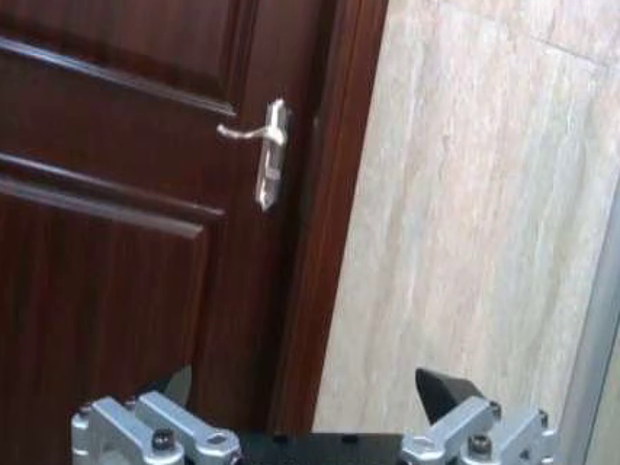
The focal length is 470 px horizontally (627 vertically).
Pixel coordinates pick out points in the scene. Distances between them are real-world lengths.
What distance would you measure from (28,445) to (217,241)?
43.3 cm

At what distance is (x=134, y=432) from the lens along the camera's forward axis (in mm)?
147

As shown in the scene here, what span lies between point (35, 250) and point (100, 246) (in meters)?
0.106

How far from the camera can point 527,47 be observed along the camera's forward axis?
82.4cm

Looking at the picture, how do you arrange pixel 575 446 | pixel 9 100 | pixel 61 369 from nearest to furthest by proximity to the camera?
pixel 9 100, pixel 61 369, pixel 575 446

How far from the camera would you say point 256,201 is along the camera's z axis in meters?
0.841

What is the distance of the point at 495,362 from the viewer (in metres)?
0.881

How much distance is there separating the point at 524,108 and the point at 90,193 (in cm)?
74.9

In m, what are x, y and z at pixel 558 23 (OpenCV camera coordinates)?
(0.424, -0.268, 0.832)

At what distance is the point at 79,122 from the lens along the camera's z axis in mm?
757

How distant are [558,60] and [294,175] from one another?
0.479m

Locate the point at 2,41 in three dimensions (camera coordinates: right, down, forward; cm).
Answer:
(-48.8, -22.7, 71.6)

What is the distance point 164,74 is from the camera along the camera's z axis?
0.780 metres

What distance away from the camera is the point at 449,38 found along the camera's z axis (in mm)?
791

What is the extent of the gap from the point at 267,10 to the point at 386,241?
1.176ft

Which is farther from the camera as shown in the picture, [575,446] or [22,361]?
[575,446]

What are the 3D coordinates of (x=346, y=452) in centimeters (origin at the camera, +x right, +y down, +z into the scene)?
(1.1, 5.0, 14.5)

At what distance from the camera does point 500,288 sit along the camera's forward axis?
0.865 meters

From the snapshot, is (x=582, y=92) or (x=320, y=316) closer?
(x=320, y=316)

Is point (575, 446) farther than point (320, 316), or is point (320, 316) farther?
point (575, 446)

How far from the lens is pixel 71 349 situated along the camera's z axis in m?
0.810

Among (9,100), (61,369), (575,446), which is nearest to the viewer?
(9,100)

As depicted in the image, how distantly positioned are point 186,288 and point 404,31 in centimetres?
49.4
